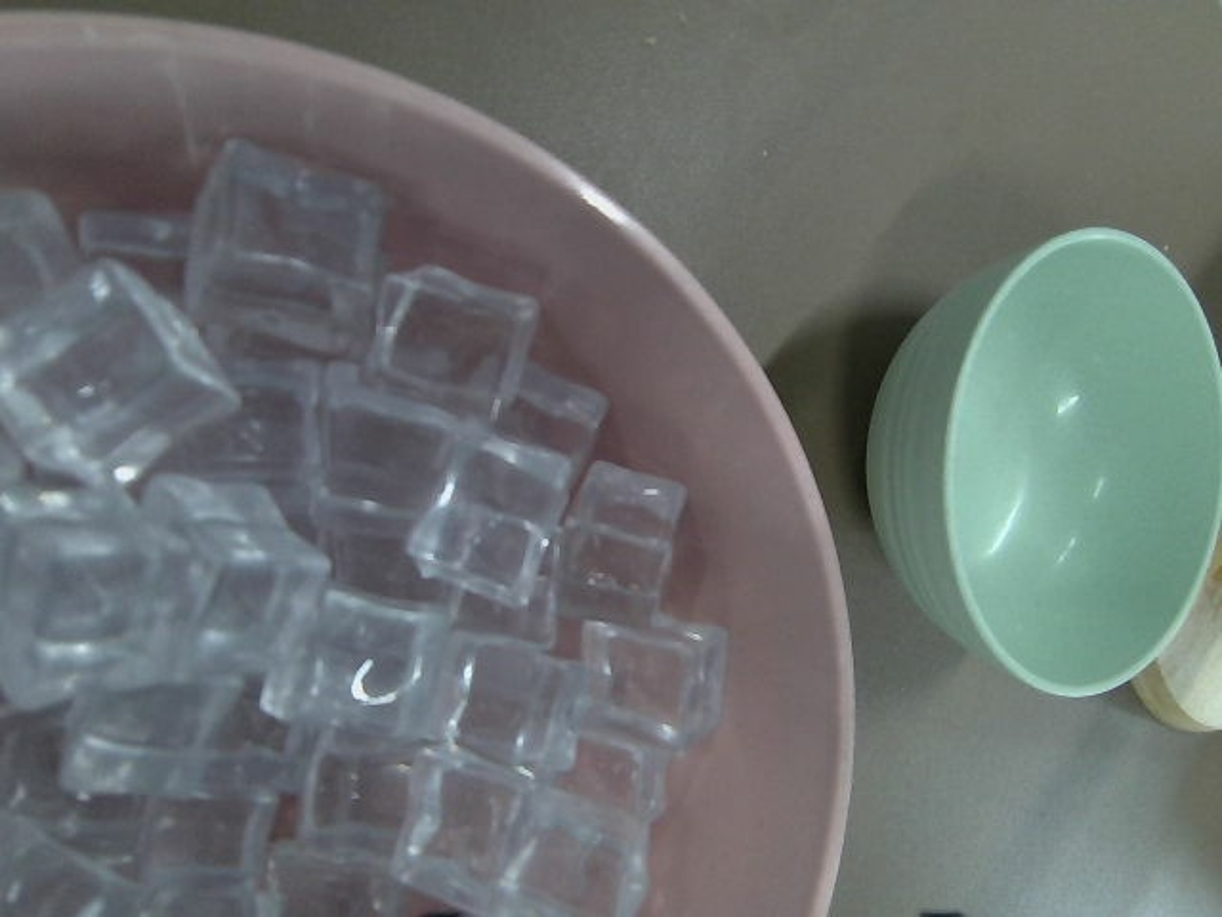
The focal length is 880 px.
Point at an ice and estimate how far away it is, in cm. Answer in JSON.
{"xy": [107, 377], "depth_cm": 12.2}
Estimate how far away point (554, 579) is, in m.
0.161
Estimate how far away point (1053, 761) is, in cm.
34.6
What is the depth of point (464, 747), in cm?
16.4
